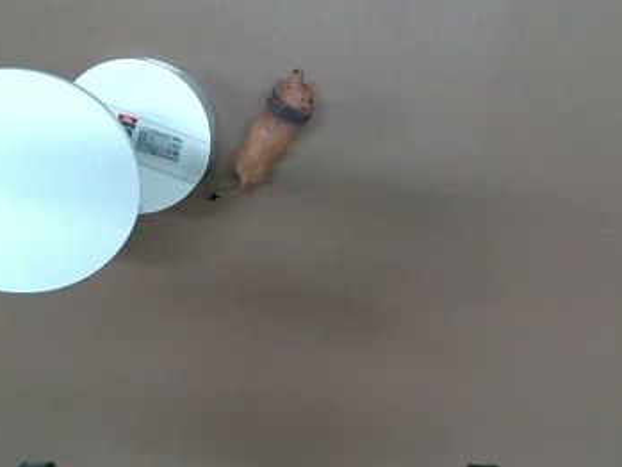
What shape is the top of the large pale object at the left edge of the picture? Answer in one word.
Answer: Round
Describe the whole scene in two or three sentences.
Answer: A small brown toy animal with a dark band around its neck and a dark-tipped tail lies on a plain brownish surface. To its left are two pale, smooth discs, one overlapping the other, and the partly covered one shows a label. The rest of the surface is mostly empty, with soft shadows across it.
Which is at a greater distance from the camera, the lion statue located at 273,134 or pixel 291,252?
Answer: Pixel 291,252 is deeper.
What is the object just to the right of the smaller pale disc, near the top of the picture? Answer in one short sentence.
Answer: It is a brown toy animal that looks like a lion.
